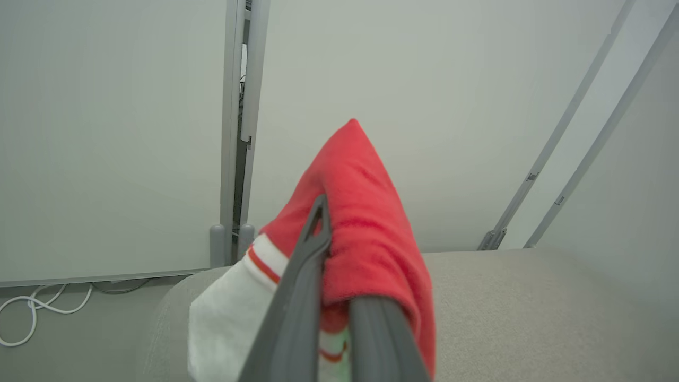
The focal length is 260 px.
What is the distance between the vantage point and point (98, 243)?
0.622m

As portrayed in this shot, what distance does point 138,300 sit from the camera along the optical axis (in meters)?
0.721

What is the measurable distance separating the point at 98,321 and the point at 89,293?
0.341 ft

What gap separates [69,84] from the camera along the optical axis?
44.8 centimetres

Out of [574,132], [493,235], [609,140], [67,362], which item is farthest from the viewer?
[493,235]

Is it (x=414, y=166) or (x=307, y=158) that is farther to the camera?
(x=414, y=166)

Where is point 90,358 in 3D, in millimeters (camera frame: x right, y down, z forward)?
(-579, 400, 570)

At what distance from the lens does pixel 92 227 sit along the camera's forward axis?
0.596 m

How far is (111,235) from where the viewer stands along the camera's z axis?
622mm

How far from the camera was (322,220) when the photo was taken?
8.9 centimetres

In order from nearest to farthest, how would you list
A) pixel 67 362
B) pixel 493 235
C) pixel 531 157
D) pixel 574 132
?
pixel 67 362 < pixel 574 132 < pixel 531 157 < pixel 493 235

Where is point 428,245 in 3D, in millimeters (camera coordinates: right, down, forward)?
(381, 236, 1079)

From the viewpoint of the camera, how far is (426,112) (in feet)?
2.368

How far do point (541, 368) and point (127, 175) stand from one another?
2.848 feet

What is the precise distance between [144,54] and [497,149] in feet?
3.347

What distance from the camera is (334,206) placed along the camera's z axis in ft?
0.293

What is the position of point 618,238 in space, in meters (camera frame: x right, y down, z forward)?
(0.835, 0.147, 0.720)

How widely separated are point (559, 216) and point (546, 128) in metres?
0.319

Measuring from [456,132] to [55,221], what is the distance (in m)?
1.068

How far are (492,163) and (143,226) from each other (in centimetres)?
110.0

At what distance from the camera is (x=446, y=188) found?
0.921 metres

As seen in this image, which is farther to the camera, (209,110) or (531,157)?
(531,157)

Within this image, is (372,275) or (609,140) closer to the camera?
(372,275)
